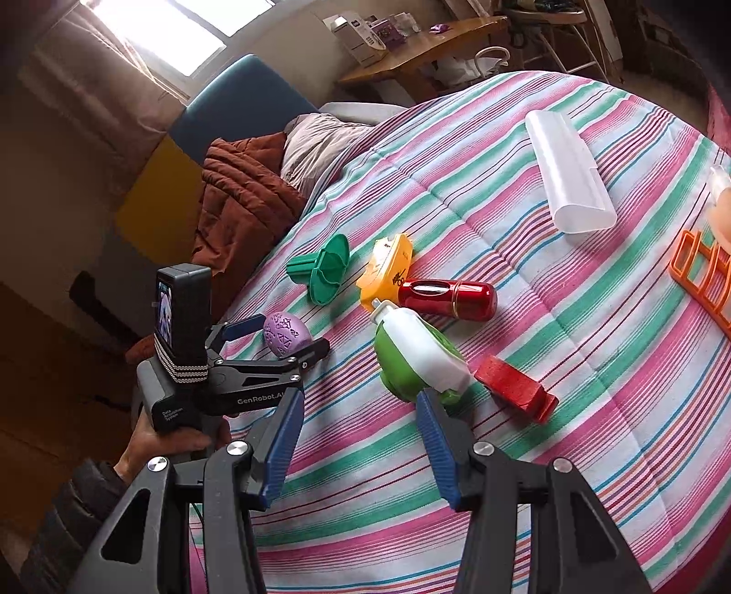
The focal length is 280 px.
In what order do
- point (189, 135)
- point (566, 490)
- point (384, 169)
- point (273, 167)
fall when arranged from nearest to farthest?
point (566, 490)
point (384, 169)
point (273, 167)
point (189, 135)

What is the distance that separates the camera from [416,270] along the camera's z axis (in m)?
0.236

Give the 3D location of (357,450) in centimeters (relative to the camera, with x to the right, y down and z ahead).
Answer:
(-0.1, 9.9, 19.4)

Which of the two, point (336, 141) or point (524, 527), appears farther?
point (336, 141)

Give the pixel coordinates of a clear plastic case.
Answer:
(569,173)

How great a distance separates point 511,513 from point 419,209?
265 mm

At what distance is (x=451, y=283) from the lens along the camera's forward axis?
0.180 m

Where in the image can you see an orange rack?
[705,273]

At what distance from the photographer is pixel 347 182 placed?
1.199 feet

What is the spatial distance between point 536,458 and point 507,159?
262mm

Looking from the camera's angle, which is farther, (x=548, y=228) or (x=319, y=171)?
(x=319, y=171)

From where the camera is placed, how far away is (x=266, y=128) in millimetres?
681

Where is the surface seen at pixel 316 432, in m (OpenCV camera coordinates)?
(-0.037, 0.097, 0.224)

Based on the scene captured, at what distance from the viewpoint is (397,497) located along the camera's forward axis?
159 mm

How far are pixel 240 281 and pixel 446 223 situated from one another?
12.56 inches

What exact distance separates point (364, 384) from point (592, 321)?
0.570 ft

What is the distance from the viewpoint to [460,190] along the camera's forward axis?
24.0cm

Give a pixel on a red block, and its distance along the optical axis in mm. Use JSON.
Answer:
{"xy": [516, 389], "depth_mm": 121}

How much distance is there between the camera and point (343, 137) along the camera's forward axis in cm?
42.1

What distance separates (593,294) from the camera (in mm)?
135
